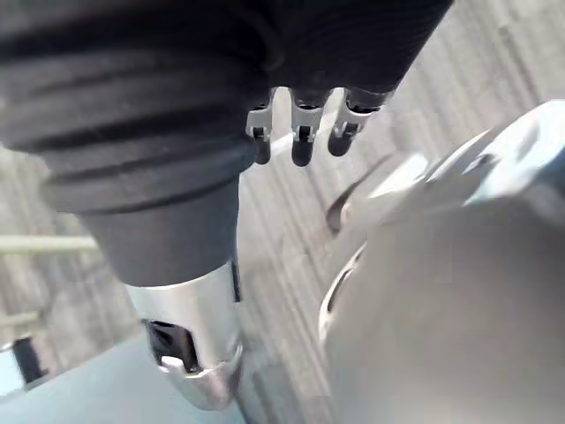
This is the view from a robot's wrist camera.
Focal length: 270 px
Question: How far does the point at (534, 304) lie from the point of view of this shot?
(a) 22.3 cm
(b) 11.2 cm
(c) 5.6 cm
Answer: (b)

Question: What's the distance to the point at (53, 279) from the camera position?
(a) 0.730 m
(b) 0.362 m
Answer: (a)

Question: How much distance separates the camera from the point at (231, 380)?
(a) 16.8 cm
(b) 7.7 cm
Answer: (b)

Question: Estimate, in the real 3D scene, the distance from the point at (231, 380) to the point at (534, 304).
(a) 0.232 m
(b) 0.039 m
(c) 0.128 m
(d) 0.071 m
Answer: (c)

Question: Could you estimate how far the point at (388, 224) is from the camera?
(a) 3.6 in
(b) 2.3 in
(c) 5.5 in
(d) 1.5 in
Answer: (c)

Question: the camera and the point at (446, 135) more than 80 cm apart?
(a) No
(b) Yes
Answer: (a)

